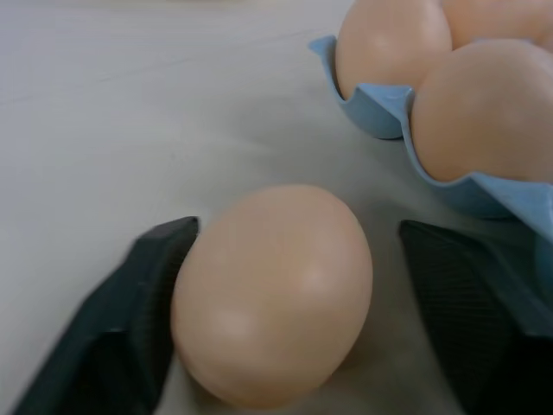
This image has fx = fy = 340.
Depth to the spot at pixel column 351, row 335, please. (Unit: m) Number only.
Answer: 0.070
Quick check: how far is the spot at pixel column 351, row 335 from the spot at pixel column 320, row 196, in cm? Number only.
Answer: 3.2
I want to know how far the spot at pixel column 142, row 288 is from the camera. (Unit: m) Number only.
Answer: 0.062
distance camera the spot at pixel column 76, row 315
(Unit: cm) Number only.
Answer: 6.0
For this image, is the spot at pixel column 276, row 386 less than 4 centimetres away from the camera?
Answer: No
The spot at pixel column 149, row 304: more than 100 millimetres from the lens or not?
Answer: No
